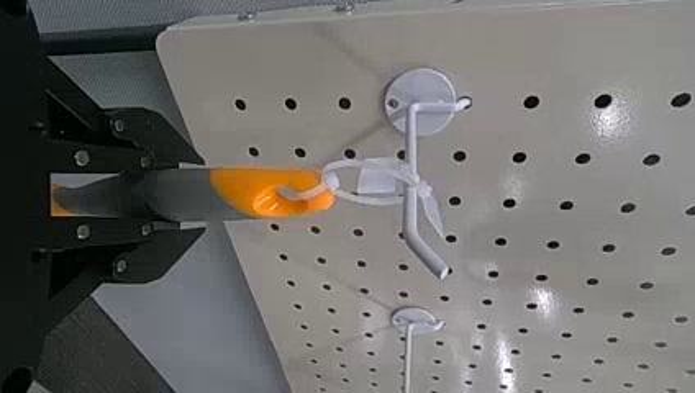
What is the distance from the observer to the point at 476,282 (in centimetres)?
23.6

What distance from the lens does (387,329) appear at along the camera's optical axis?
0.289 m

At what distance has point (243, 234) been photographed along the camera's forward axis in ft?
0.830

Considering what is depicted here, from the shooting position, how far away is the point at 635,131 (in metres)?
0.159

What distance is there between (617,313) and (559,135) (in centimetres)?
14.4

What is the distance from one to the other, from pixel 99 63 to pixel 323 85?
15.9cm

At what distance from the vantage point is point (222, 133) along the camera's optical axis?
0.204 m

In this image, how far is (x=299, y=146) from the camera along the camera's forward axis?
0.651ft

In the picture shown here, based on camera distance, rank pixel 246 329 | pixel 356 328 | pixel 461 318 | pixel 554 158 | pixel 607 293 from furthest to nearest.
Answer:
1. pixel 246 329
2. pixel 356 328
3. pixel 461 318
4. pixel 607 293
5. pixel 554 158

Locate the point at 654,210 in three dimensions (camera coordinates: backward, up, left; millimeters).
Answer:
(-180, -5, -156)

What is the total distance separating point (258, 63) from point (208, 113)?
45mm

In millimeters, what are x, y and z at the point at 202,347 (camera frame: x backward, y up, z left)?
(-456, -191, 190)

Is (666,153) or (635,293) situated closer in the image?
(666,153)

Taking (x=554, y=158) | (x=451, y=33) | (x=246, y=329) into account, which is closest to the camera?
(x=451, y=33)

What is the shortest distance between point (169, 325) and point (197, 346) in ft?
0.159

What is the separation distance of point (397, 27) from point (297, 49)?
0.155 ft

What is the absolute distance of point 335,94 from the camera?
176mm

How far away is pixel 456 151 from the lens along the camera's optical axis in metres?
0.182

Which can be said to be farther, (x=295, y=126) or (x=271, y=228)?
(x=271, y=228)

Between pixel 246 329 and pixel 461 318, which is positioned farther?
pixel 246 329

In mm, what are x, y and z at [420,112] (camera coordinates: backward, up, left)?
(-169, 42, -34)

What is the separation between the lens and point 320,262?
0.835ft

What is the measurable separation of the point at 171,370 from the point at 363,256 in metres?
0.457
